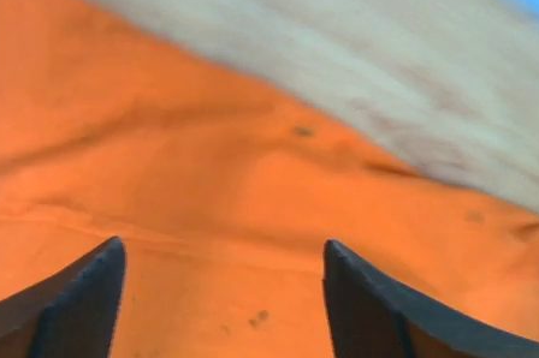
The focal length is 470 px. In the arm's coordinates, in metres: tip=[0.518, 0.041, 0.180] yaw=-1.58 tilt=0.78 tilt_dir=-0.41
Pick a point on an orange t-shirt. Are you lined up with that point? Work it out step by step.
Orange t-shirt: at (194, 197)
Where the gripper would land if lowered straight down: (132, 181)
Error right in the picture: about 0.042 m
Error up in the picture: about -0.013 m
Picture right, in the arm's axes = (cos(yaw), sin(yaw)) = (cos(-1.58), sin(-1.58)) = (-0.009, -1.000)
Picture up, in the arm's axes = (-sin(yaw), cos(yaw)) = (1.000, -0.009)
Move = error right * picture right + error up * picture up = 0.042 * (-0.009, -1.000) + (-0.013) * (1.000, -0.009) = (-0.013, -0.042) m
Goal = tip + move = (0.518, 0.041) + (-0.013, -0.042) = (0.505, -0.001) m
Distance to move = sqrt((-0.013)^2 + (-0.042)^2) = 0.044 m
Lined up (within 0.02 m)? 0.044 >= 0.02, so no
